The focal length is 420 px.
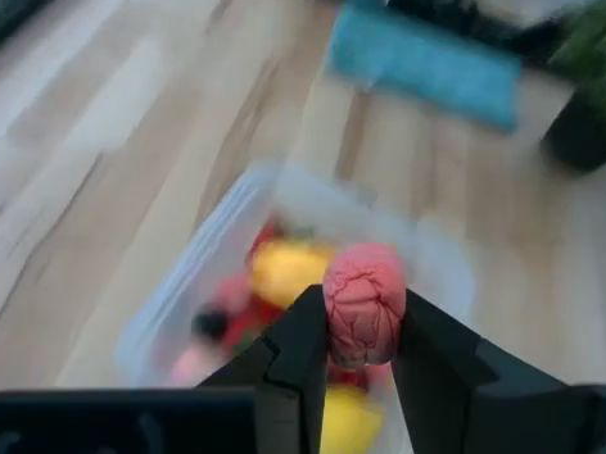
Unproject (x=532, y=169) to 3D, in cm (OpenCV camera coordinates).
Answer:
(24.9, -6.2, 44.1)

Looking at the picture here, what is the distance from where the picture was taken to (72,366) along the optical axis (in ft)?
0.878

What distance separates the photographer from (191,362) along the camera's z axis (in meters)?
0.280

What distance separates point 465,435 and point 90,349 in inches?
10.74

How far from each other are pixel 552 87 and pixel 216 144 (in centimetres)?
44.5

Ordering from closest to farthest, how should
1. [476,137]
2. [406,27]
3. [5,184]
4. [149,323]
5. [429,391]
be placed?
1. [429,391]
2. [149,323]
3. [5,184]
4. [476,137]
5. [406,27]

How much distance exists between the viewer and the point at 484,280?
1.166ft

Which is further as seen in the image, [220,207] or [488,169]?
[488,169]

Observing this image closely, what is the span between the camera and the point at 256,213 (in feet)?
1.156

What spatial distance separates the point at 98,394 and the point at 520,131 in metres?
0.529

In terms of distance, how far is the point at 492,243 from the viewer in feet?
1.242

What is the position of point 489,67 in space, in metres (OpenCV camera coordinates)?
(0.234, -0.200, 0.511)

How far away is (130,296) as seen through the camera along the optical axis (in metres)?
0.297

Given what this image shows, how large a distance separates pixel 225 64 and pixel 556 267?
38.7cm

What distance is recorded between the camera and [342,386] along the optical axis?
0.255 metres

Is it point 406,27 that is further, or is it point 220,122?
point 406,27

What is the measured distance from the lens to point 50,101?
37.6 centimetres

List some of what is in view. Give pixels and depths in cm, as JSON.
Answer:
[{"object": "pink berry", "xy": [365, 300], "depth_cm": 8.9}]
